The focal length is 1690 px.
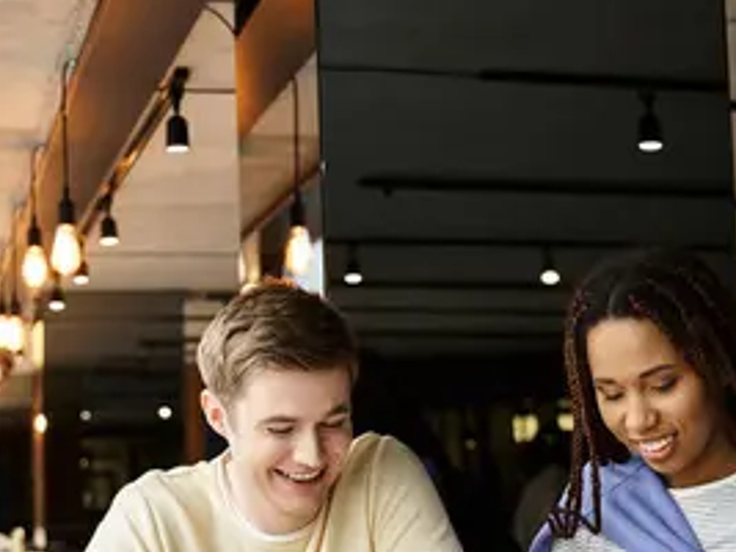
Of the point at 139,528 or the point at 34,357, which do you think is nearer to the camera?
the point at 139,528

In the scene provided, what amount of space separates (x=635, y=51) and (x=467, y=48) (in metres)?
0.45

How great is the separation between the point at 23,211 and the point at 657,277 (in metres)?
6.36

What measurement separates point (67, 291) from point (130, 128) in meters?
6.80

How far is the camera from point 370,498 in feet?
8.23

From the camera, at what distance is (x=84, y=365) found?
14.5 m

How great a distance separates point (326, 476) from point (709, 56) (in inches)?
94.6

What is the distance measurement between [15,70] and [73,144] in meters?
0.87

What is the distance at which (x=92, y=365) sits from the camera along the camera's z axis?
14.5 meters

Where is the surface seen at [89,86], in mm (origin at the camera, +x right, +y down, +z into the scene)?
(-962, -652, 5878)

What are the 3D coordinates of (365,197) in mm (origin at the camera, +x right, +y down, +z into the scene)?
(-7, -192, 4165)

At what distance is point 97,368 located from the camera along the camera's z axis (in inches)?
570

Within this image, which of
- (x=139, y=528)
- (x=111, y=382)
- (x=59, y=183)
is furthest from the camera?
(x=111, y=382)

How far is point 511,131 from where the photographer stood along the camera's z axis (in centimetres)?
428

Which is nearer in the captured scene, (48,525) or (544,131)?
(544,131)

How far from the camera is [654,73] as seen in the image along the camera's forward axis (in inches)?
173

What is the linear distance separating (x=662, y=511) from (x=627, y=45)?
6.86ft

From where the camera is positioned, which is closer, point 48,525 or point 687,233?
point 687,233

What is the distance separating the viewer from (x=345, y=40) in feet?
13.8

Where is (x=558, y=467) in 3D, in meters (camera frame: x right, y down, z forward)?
(0.49, 0.50, 4.39)

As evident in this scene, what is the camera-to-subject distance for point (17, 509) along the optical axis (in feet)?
72.5

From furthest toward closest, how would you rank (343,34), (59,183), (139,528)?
(59,183)
(343,34)
(139,528)

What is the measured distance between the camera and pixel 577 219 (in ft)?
14.2
